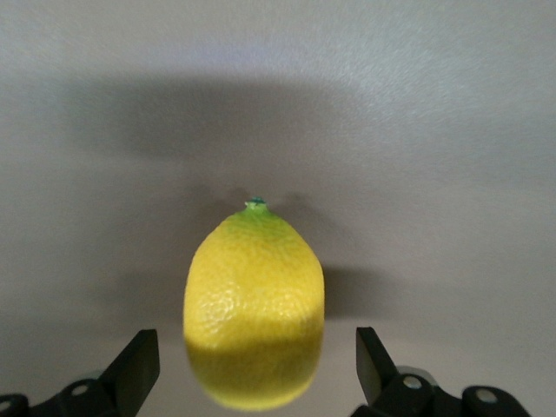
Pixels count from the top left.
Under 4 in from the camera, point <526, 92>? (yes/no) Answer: no
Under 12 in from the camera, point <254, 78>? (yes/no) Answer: yes
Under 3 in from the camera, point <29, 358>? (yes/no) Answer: no
